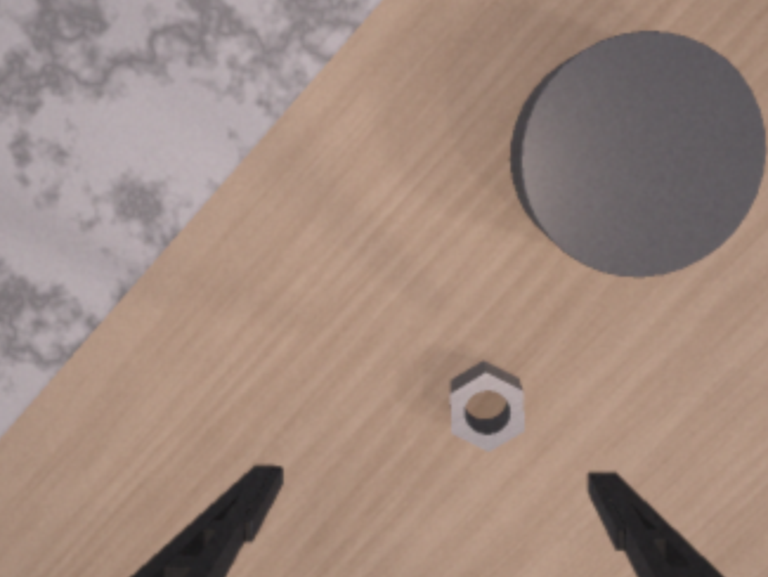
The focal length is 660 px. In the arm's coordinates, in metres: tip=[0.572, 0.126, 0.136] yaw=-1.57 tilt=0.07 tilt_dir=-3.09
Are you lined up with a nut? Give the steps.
Nut: pixel (495, 424)
Going straight down, the gripper lands at: (435, 391)
Gap right in the image ≈ 0.016 m
Gap up in the image ≈ -0.007 m
Image right, in the arm's axes = (cos(yaw), sin(yaw)) = (cos(-1.57), sin(-1.57)) = (0.001, -1.000)
Image up, in the arm's axes = (-sin(yaw), cos(yaw)) = (1.000, 0.001)
Move = gap right × image right + gap up × image up = 0.016 × (0.001, -1.000) + (-0.007) × (1.000, 0.001) = (-0.007, -0.016) m
Goal = tip + move = (0.572, 0.126) + (-0.007, -0.016) = (0.565, 0.110) m
Length of the move = √((-0.007)² + (-0.016)²) = 0.017 m
Lined up (within 0.02 m)? 0.017 < 0.02, so yes
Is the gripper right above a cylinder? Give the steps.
Cylinder: pixel (639, 154)
Going straight down, the gripper lands at: (435, 391)
Gap right in the image ≈ 0.045 m
Gap up in the image ≈ 0.066 m
Image right, in the arm's axes = (cos(yaw), sin(yaw)) = (cos(-1.57), sin(-1.57)) = (0.001, -1.000)
Image up, in the arm's axes = (-sin(yaw), cos(yaw)) = (1.000, 0.001)
Move = gap right × image right + gap up × image up = 0.045 × (0.001, -1.000) + 0.066 × (1.000, 0.001) = (0.066, -0.045) m
Goal = tip + move = (0.572, 0.126) + (0.066, -0.045) = (0.638, 0.081) m
Length of the move = √(0.066² + (-0.045)²) = 0.080 m
Lined up (within 0.02 m)? 0.080 ≥ 0.02, so no
